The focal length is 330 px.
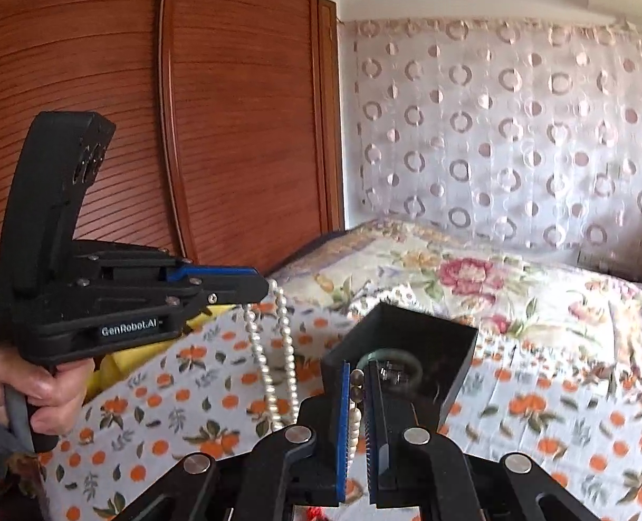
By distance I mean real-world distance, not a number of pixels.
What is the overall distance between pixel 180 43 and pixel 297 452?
1072 mm

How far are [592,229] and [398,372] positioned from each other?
194.9cm

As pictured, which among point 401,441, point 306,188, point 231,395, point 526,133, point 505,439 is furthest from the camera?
point 526,133

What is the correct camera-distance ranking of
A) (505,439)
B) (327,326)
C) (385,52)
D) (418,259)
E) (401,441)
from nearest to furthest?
(401,441) < (505,439) < (327,326) < (418,259) < (385,52)

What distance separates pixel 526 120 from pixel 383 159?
1.03 metres

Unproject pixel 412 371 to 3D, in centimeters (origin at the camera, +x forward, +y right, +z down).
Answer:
(31.8, 9.6, 11.7)

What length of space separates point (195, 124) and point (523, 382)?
1.02 m

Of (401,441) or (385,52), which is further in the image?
(385,52)

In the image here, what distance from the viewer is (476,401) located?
0.952 feet

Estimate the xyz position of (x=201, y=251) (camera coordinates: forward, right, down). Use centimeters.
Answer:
(101.1, -38.8, -3.4)

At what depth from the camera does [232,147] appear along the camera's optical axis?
1.03 metres

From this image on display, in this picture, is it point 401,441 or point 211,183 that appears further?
point 211,183

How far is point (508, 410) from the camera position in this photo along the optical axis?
26.9 cm

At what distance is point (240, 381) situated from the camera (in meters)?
0.36

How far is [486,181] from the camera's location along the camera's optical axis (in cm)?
182.8

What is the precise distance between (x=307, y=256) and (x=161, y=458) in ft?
3.25

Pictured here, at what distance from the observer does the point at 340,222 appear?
8.321ft

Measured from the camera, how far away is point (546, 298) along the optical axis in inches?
35.30

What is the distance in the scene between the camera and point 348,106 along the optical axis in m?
2.22

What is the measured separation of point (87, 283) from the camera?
0.12 m

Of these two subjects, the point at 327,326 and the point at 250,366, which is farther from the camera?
the point at 327,326

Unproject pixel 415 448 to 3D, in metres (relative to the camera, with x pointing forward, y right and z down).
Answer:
(0.068, 0.023, 0.046)

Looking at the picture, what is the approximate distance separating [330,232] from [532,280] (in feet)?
3.01
